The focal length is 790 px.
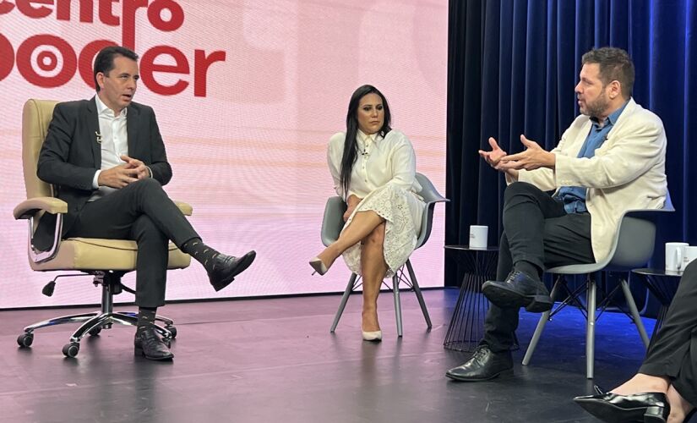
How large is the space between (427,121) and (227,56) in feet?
4.85

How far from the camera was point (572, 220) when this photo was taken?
2.71 meters

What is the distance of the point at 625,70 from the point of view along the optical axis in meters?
2.79

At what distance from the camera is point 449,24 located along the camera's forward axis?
5.84 m

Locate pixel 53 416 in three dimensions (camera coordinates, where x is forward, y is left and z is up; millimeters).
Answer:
(1989, 738, -513)

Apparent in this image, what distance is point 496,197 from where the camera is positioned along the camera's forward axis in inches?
213

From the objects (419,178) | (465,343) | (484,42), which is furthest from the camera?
(484,42)

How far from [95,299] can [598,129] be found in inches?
113

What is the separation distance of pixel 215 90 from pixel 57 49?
2.95ft

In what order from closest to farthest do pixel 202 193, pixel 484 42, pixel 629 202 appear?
pixel 629 202, pixel 202 193, pixel 484 42

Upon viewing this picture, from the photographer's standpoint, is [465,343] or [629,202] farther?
[465,343]

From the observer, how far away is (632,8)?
4.34 meters

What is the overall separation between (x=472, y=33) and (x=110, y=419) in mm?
4374

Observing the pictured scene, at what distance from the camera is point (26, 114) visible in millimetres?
3201

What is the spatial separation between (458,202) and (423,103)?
80cm

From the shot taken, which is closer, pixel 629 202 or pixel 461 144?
pixel 629 202

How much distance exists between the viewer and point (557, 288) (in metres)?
2.93

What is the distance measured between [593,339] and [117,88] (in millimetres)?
2040

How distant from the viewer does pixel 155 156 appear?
3.35 metres

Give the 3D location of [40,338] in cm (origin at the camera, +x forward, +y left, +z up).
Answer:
(323, 125, -52)

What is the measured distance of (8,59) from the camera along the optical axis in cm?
414

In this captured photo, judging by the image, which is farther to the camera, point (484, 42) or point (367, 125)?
point (484, 42)

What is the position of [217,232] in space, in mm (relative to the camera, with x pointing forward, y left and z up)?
(4715, 777, -123)
